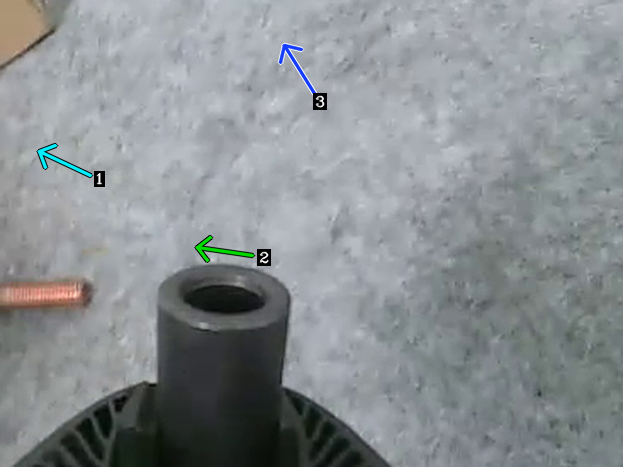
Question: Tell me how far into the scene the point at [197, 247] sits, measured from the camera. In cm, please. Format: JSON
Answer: {"answer_cm": 27.4}

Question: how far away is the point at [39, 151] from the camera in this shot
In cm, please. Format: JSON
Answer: {"answer_cm": 31.2}

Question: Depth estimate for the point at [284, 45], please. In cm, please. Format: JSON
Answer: {"answer_cm": 30.5}

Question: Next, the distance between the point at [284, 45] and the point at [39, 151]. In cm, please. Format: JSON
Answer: {"answer_cm": 10.9}

